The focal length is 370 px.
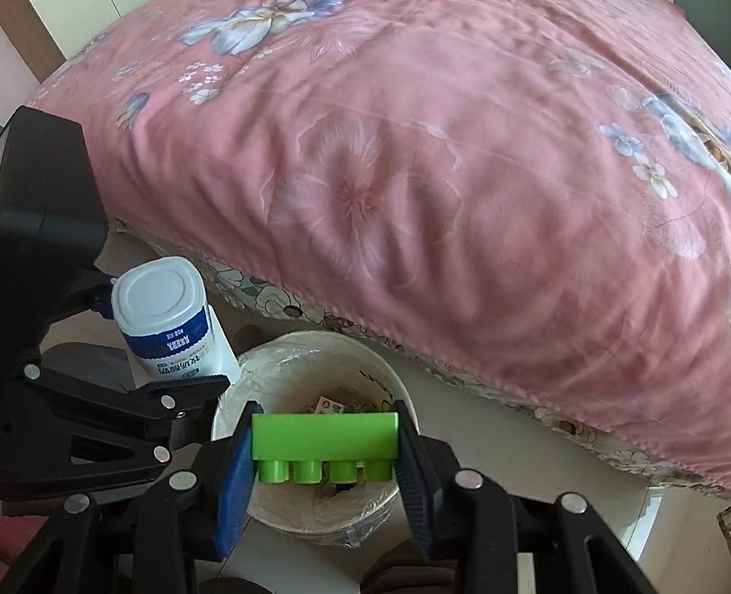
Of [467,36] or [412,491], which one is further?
[467,36]

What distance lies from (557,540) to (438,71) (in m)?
0.330

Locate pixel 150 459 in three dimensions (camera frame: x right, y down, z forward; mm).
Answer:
(-80, 61, 109)

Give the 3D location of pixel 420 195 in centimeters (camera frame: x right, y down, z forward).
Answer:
(3.8, -6.9, 23.9)

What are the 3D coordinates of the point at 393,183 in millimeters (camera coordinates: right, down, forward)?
(21, -78, 244)

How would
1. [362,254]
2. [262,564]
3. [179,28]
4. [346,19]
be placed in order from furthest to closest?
[262,564] > [179,28] > [346,19] > [362,254]

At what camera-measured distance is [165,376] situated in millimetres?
161

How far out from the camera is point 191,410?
0.151m

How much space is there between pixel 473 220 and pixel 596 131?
15.1 cm

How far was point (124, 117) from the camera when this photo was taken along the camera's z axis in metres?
0.303

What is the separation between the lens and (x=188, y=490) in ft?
0.219

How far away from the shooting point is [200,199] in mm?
300

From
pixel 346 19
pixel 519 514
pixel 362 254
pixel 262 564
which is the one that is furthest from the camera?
pixel 262 564

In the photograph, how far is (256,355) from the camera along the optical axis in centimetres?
42.2

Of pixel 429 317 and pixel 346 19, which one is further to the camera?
pixel 346 19

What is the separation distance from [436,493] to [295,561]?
0.683 meters

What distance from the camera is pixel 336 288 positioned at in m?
0.311

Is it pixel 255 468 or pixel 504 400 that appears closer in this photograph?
pixel 255 468

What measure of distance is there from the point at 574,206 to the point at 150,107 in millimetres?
401

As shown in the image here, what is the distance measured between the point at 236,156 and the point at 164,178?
0.292 ft

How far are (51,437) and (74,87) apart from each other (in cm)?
69.9

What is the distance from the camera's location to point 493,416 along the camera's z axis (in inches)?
26.08

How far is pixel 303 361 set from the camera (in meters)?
0.487
